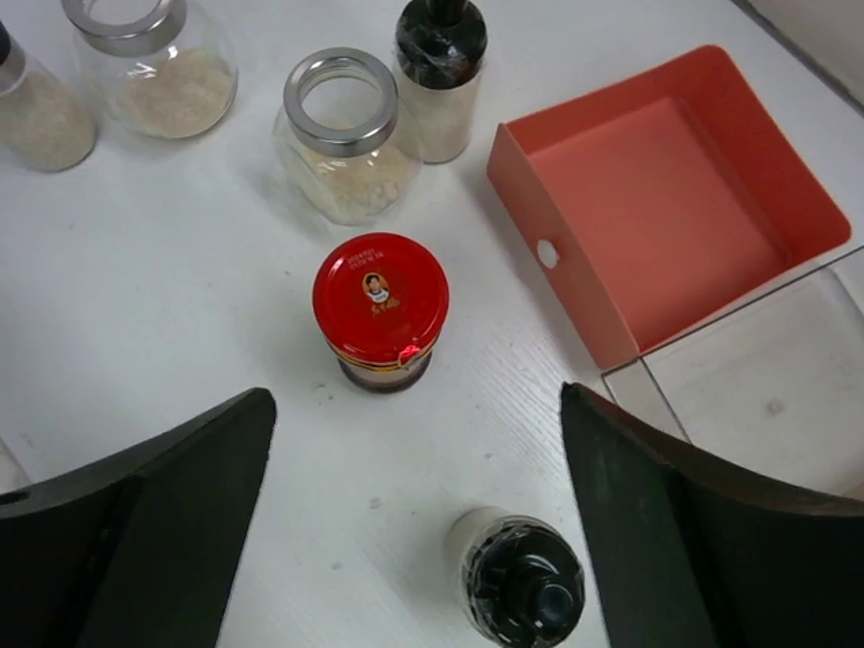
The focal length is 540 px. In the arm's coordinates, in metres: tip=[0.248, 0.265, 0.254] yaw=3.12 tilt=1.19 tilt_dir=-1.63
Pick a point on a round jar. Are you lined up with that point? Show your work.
Round jar: pixel (380, 290)
Spot straight below the gripper: (401, 459)
Offset right in the image ≈ -0.013 m
Offset up in the image ≈ 0.067 m
Image right, in the arm's axes = (cos(yaw), sin(yaw)) = (cos(3.12), sin(3.12)) = (-1.000, 0.022)
Image up, in the arm's axes = (-sin(yaw), cos(yaw)) = (-0.022, -1.000)
Move = offset right * image right + offset up * image up = -0.013 * (-1.000, 0.022) + 0.067 * (-0.022, -1.000) = (0.012, -0.067) m
New position = tip + move = (0.248, 0.265) + (0.012, -0.067) = (0.260, 0.198) m
Distance to move = sqrt(0.012^2 + (-0.067)^2) = 0.068 m
Lined up (within 0.02 m)? 0.068 >= 0.02, so no
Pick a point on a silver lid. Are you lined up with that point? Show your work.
Silver lid: pixel (338, 61)
Spot straight below the gripper: (401, 459)
Offset right in the image ≈ -0.043 m
Offset up in the image ≈ 0.225 m
Image right, in the arm's axes = (cos(yaw), sin(yaw)) = (cos(3.12), sin(3.12)) = (-1.000, 0.022)
Image up, in the arm's axes = (-sin(yaw), cos(yaw)) = (-0.022, -1.000)
Move = offset right * image right + offset up * image up = -0.043 * (-1.000, 0.022) + 0.225 * (-0.022, -1.000) = (0.038, -0.226) m
New position = tip + move = (0.248, 0.265) + (0.038, -0.226) = (0.286, 0.039) m
Distance to move = sqrt(0.038^2 + (-0.226)^2) = 0.229 m
Lined up (within 0.02 m)? 0.229 >= 0.02, so no
